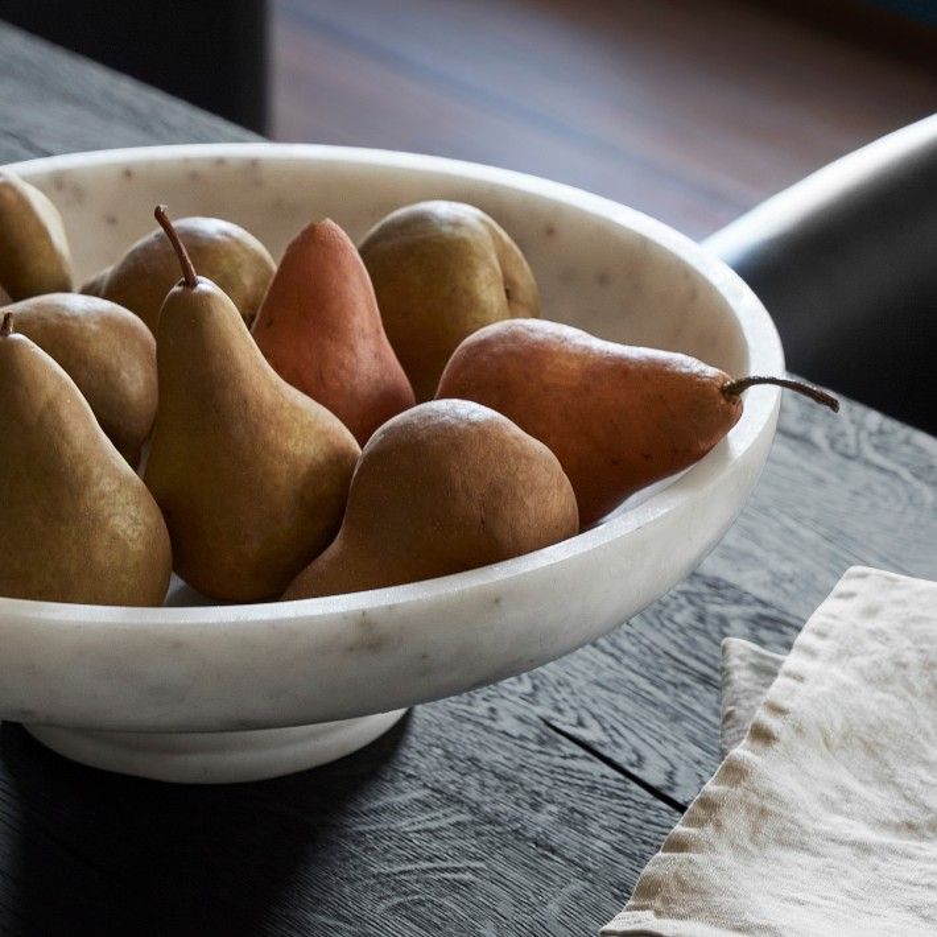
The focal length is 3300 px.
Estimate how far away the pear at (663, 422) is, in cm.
101.2
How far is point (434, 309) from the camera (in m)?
1.086
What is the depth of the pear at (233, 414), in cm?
97.9
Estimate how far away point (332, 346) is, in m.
1.037
